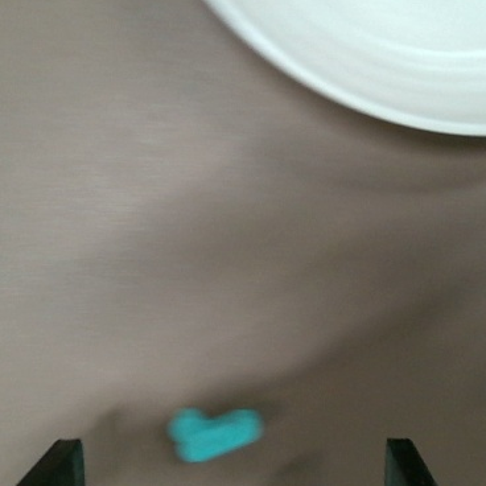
- If the gripper were to line up with the beige plate at [436, 79], would it shift left or right?
- right
- How far is the beige plate at [436, 79] beyond where the jaws currently end, along the gripper axis?
- 0.012 m
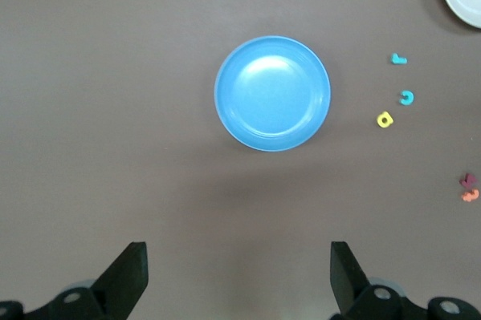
- If the gripper were to line up with the blue plate at [272, 94], would it shift left or right?
- right
- How far is the blue plate at [272, 94] beyond where the jaws currently end, along the gripper axis?
- 0.397 m
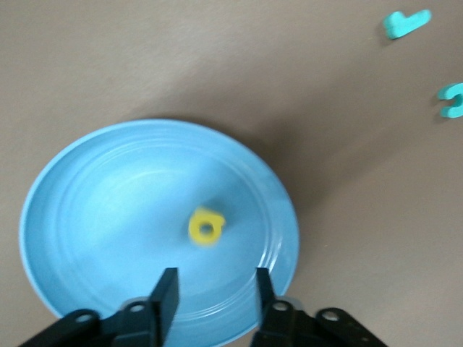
- If the gripper were to line up with the blue plate at [87, 217], would it shift left or right?
- left
- How far is the blue plate at [87, 217] beyond where the jaws currently end, along the gripper axis?
- 0.049 m
